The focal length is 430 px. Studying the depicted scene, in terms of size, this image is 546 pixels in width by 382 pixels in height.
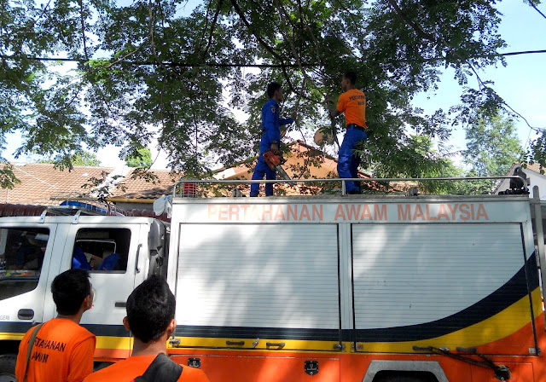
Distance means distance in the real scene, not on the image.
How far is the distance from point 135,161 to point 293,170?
12.4ft

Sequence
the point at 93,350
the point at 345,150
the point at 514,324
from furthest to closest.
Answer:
the point at 345,150 → the point at 514,324 → the point at 93,350

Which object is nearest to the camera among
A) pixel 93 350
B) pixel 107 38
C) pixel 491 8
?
pixel 93 350

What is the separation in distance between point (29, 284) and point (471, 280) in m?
4.64

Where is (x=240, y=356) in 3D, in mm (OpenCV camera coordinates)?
(-323, 1632, 4234)

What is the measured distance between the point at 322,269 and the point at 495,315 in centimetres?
169

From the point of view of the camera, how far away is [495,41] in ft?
24.3

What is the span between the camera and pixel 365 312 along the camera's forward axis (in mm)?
4219

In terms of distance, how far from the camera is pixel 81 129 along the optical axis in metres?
9.13

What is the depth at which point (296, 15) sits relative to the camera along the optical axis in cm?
970

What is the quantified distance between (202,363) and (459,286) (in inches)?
104

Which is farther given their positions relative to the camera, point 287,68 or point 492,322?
point 287,68

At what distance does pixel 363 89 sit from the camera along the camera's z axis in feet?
25.9

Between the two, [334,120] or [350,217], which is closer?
[350,217]

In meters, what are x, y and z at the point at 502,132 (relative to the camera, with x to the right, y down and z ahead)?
(20.13, -5.12, 37.69)

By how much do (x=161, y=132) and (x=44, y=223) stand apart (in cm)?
460

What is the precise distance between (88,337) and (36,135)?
24.4 feet

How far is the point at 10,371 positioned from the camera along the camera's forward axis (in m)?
4.49

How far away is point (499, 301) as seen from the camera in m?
4.14

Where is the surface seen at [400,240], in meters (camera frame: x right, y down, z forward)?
(1.29, 0.51, 4.36)

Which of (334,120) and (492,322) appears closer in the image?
(492,322)

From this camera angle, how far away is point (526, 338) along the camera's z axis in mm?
4051

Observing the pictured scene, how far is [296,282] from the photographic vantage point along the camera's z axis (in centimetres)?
436
